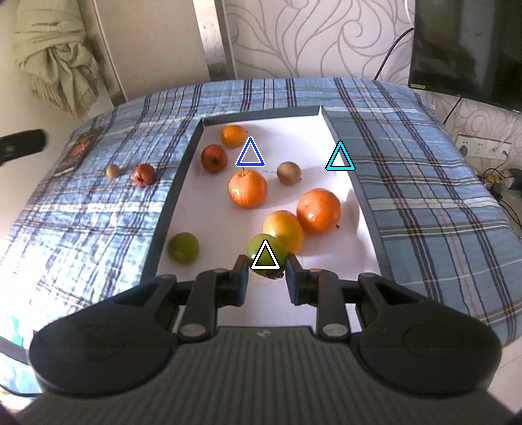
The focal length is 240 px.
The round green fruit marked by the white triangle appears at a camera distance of 0.139 metres.
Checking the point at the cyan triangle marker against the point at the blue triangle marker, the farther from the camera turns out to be the point at the blue triangle marker.
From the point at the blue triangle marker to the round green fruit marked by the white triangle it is 0.208 metres.
